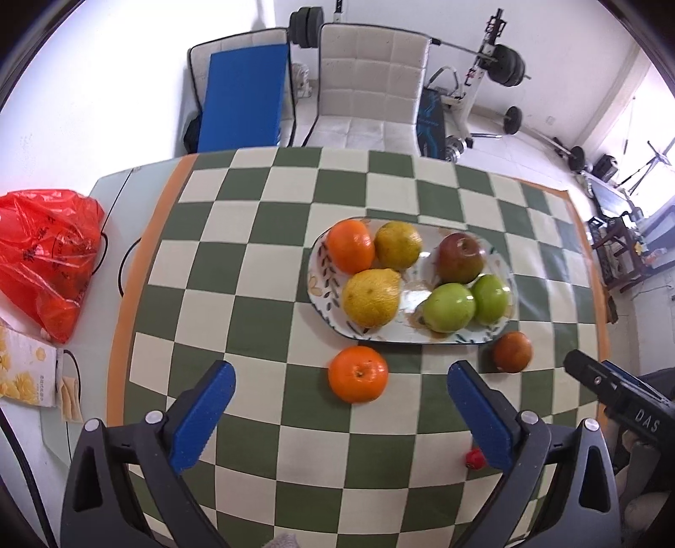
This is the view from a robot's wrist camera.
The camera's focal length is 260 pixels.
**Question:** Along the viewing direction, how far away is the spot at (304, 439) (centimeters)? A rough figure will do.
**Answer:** approximately 26 cm

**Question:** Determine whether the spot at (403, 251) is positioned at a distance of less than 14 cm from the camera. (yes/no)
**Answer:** no

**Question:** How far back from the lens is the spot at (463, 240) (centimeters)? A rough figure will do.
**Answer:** approximately 28 cm

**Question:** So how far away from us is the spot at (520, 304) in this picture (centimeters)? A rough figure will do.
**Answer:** approximately 32 cm

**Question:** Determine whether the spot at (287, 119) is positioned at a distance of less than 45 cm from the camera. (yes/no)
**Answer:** no

